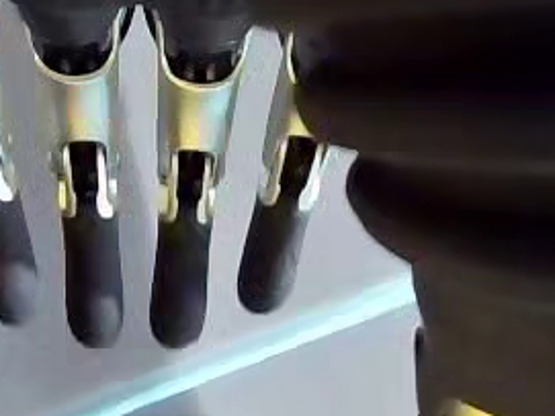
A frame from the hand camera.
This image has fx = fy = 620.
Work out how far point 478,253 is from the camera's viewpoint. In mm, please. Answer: 71 mm from the camera.
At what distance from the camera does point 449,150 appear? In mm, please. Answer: Depth: 66 mm.
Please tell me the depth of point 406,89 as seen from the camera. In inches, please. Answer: 2.6 in from the camera.
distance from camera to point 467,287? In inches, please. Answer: Approximately 3.0 in.
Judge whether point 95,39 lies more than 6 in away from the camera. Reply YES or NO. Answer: NO
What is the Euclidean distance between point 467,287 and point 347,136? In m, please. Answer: approx 0.023 m
